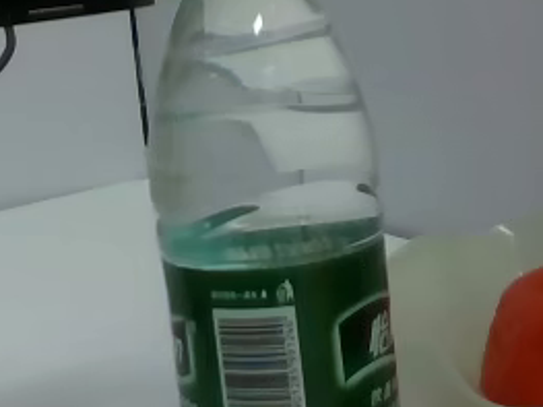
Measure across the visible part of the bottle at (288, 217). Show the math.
Physical size ≈ 5.7 cm
Opposite edges: (160, 233), (378, 207)
Size in the image = √((378 − 160)² + (233 − 207)²) = 220 px
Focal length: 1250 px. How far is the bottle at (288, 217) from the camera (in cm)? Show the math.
Distance from the camera = focal length × physical size / size in the image = 1250 × 5.7 / 220 = 32.4 cm
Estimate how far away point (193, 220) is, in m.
0.33
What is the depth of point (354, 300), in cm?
32.2
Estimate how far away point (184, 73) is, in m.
0.32
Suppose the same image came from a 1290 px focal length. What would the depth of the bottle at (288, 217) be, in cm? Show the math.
Distance from the camera = focal length × physical size / size in the image = 1290 × 5.7 / 220 = 33.4 cm
